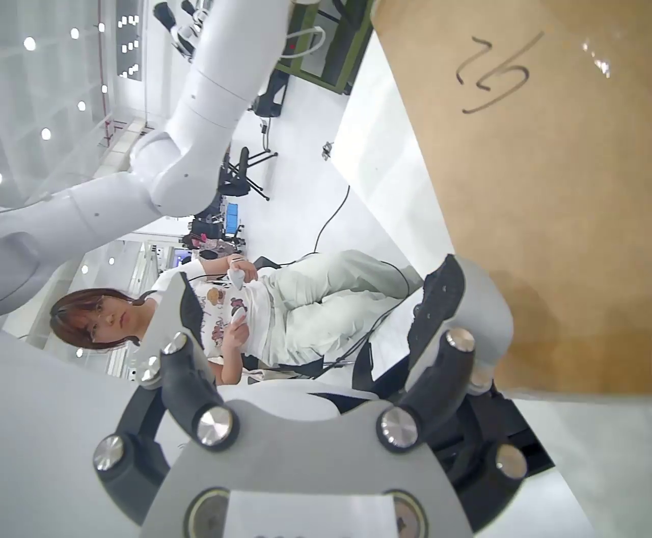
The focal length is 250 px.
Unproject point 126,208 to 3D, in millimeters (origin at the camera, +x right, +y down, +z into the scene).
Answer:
(-274, -80, 346)

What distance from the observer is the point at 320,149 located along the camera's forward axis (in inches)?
82.77

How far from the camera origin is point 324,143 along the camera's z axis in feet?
6.693

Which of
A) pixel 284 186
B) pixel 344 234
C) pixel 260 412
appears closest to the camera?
pixel 260 412

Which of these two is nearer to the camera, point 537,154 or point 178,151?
point 537,154

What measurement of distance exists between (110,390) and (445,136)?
1.263 ft

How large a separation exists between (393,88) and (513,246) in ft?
1.373

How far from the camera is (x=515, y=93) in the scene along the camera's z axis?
0.106 metres

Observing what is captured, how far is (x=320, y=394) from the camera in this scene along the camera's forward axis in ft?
1.370

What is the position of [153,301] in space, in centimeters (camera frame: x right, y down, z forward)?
(-59.5, 14.2, 88.9)

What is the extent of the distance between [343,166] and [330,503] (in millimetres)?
581

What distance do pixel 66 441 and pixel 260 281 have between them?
0.800 m

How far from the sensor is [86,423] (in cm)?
20.9

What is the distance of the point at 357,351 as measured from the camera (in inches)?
34.34

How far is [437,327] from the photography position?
8.0 centimetres

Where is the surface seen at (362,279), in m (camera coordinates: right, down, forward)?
(0.159, 0.057, 0.823)

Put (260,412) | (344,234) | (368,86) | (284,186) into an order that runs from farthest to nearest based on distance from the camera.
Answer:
(284,186) → (344,234) → (368,86) → (260,412)

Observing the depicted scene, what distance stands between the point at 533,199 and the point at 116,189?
454 mm

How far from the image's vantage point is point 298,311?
87.5 centimetres

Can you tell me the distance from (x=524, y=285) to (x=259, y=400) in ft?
1.163

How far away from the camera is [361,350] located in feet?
2.819

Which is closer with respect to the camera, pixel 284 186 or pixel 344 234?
pixel 344 234

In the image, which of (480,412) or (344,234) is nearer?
(480,412)
